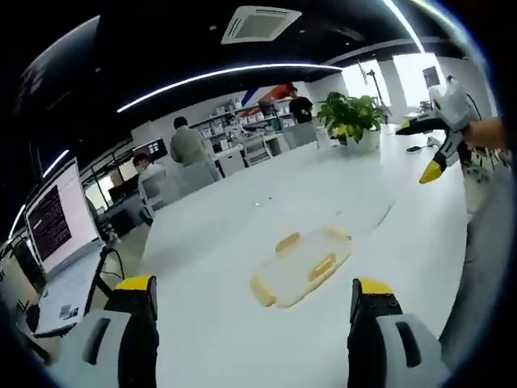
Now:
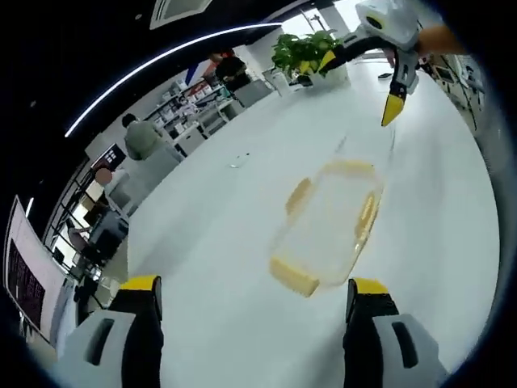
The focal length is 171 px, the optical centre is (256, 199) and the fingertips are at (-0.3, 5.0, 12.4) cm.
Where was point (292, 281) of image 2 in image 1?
[259, 294]
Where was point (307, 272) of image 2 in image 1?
[270, 291]
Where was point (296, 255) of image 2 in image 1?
[269, 279]
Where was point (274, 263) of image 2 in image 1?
[254, 278]
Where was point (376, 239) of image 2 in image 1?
[327, 287]
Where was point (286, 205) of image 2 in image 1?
[276, 246]
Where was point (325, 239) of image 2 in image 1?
[291, 276]
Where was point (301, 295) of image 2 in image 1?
[262, 305]
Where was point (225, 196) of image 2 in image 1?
[242, 226]
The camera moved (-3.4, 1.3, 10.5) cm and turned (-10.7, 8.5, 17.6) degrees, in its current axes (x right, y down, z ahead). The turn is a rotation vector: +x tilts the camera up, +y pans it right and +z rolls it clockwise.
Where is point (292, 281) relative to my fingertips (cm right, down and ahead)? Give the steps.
Same point in image 1: (259, 294)
Lens distortion: too large to triangulate
Estimated depth ≈ 17.5 cm
Right of the camera ≈ 4.0 cm
Down from the camera ≈ 9.3 cm
Offset = (right, down, depth) − fingertips = (4.0, 9.3, 17.5) − (-0.3, 5.0, 12.4) = (4.3, 4.3, 5.1) cm
Between the fingers? no
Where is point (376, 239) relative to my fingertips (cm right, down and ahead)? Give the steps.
Same point in image 1: (327, 287)
Lens distortion: too large to triangulate
Estimated depth ≈ 15.4 cm
Right of the camera ≈ 13.6 cm
Down from the camera ≈ 4.5 cm
Offset = (right, down, depth) − fingertips = (13.6, 4.5, 15.4) − (-0.3, 5.0, 12.4) = (13.9, -0.5, 3.0) cm
Between the fingers? no
